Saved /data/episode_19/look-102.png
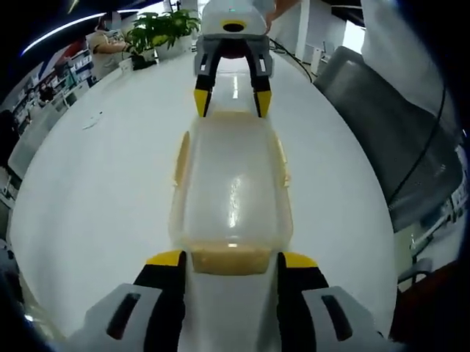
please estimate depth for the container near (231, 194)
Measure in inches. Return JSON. {"answer_in": 6.0}
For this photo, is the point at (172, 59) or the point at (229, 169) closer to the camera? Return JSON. {"answer": "point at (229, 169)"}
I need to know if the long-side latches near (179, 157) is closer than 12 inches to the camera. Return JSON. {"answer": true}
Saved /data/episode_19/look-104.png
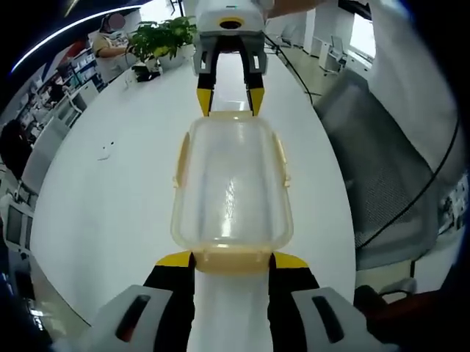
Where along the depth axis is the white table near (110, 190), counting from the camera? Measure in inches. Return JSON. {"answer_in": 10.8}
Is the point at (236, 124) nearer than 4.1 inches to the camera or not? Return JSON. {"answer": false}
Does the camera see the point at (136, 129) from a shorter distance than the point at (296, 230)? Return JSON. {"answer": false}
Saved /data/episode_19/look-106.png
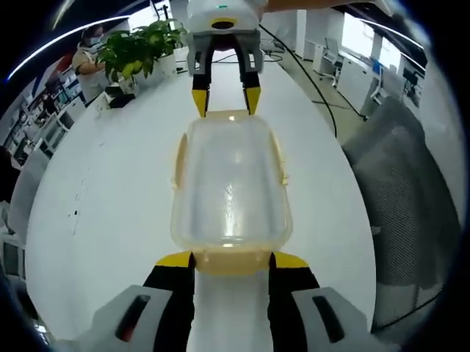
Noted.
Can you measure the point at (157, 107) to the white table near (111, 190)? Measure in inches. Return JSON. {"answer_in": 10.8}
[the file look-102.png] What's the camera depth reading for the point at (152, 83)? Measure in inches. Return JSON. {"answer_in": 13.4}
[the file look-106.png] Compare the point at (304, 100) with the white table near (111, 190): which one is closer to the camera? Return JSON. {"answer": "white table near (111, 190)"}
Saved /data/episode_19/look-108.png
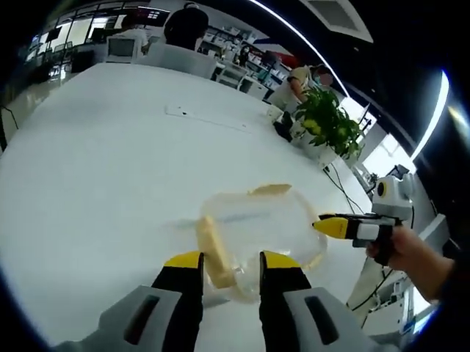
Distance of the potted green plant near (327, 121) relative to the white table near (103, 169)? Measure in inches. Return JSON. {"answer_in": 29.0}
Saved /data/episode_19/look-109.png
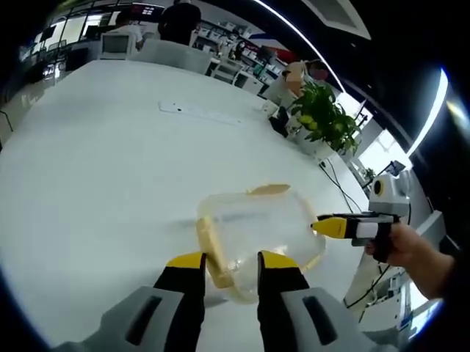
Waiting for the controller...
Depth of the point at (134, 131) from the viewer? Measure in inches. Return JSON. {"answer_in": 9.3}
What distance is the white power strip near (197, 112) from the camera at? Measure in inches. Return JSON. {"answer_in": 15.4}
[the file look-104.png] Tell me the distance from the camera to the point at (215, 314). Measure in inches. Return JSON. {"answer_in": 6.6}
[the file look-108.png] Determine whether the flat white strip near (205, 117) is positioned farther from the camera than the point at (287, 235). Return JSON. {"answer": true}
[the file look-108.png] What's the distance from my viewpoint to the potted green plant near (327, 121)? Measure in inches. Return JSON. {"answer_in": 21.1}
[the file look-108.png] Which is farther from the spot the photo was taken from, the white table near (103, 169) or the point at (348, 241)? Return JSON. {"answer": "point at (348, 241)"}
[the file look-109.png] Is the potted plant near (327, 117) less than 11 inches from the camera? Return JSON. {"answer": false}
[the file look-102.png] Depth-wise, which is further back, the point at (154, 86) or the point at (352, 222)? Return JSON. {"answer": "point at (154, 86)"}
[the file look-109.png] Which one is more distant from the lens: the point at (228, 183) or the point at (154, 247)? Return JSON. {"answer": "point at (228, 183)"}
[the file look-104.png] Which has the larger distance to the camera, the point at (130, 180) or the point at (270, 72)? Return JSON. {"answer": "point at (270, 72)"}
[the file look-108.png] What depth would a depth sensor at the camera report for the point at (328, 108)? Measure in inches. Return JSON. {"answer_in": 20.3}
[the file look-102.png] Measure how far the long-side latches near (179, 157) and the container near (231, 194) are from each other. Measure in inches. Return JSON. {"answer_in": 3.0}
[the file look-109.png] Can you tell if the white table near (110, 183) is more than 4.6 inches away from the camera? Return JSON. {"answer": true}
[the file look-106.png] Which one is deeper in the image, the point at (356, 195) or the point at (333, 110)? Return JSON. {"answer": "point at (333, 110)"}
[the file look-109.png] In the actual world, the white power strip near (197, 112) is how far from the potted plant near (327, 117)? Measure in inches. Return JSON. {"answer_in": 20.6}
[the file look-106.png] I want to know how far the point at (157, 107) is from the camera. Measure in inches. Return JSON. {"answer_in": 14.8}
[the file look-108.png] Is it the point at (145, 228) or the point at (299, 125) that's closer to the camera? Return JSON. {"answer": "point at (145, 228)"}
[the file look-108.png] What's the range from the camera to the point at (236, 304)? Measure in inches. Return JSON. {"answer_in": 5.7}
